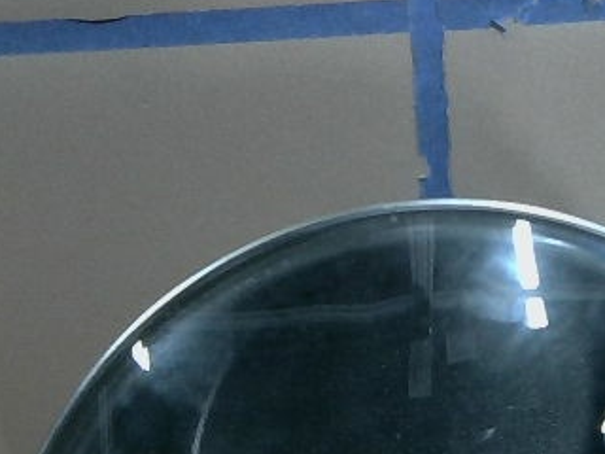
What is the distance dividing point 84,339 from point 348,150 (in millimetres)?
97

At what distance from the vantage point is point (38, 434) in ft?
0.904

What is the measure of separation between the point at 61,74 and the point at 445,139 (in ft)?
0.378

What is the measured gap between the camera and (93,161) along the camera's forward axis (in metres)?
0.270

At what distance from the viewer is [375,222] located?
226 millimetres

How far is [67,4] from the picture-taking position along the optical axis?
26.9 cm

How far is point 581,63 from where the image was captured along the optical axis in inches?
9.87

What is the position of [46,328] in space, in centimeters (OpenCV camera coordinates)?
(-7.5, 3.0, 27.4)

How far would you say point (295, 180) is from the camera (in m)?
0.263

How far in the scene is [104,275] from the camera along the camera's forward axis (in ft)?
0.889

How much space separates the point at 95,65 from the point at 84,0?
0.019 metres

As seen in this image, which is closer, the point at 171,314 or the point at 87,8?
the point at 171,314

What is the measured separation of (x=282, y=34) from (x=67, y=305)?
103 mm

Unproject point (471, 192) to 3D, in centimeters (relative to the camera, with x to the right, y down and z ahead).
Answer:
(5.0, -1.0, 25.6)

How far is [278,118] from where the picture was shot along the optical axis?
0.263m

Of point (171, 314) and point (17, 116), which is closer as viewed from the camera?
point (171, 314)

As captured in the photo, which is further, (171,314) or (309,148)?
(309,148)

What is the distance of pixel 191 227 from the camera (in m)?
0.267

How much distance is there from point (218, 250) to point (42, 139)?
0.062 meters

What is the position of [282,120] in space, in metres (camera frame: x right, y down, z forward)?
(-0.006, -0.032, 0.263)
